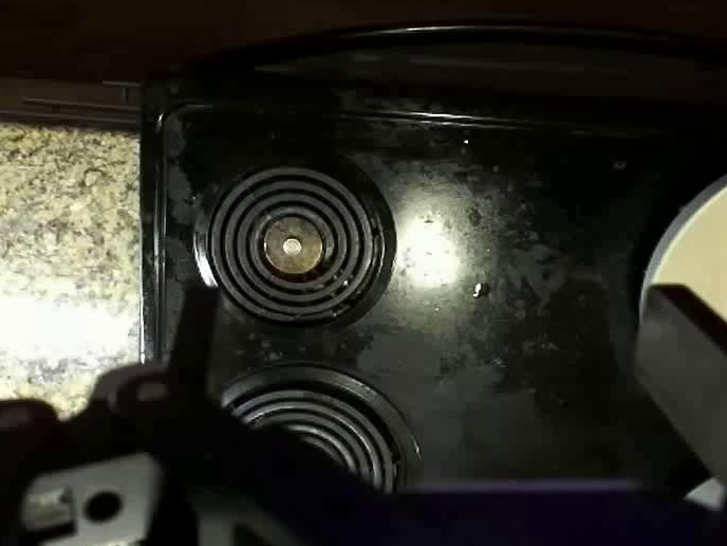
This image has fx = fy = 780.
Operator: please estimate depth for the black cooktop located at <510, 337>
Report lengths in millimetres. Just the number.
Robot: 751
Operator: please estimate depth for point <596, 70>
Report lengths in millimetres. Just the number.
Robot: 732
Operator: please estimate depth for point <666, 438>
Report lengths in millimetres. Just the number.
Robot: 782
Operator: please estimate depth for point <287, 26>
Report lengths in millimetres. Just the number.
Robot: 1534
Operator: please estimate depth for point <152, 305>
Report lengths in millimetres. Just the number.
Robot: 728
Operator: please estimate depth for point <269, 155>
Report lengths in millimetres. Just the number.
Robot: 683
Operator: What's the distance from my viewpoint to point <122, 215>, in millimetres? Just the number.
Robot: 747
